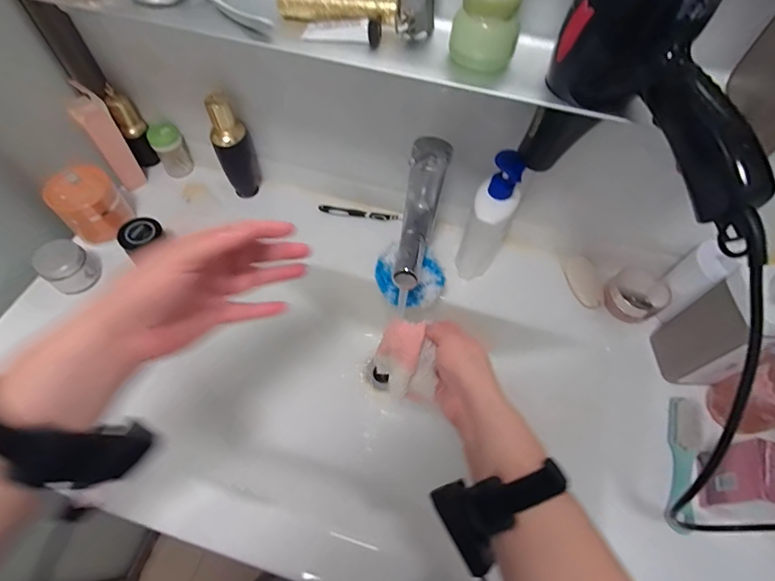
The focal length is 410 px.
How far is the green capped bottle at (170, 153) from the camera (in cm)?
67.7
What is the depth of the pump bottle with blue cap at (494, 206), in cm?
55.1
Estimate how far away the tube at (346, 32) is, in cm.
38.1
